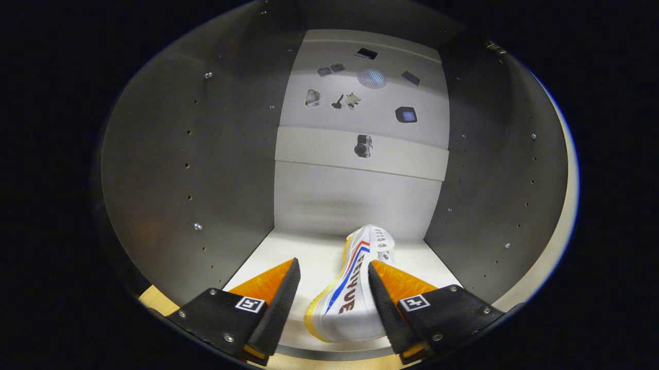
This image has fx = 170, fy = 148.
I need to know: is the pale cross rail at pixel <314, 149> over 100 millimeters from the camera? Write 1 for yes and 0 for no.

1

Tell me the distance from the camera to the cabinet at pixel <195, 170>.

110 millimeters.

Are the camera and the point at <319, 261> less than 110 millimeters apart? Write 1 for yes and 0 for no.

0

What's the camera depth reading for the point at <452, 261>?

220 millimeters.

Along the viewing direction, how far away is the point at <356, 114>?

275 millimeters.

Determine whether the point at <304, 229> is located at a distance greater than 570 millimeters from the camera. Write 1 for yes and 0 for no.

0

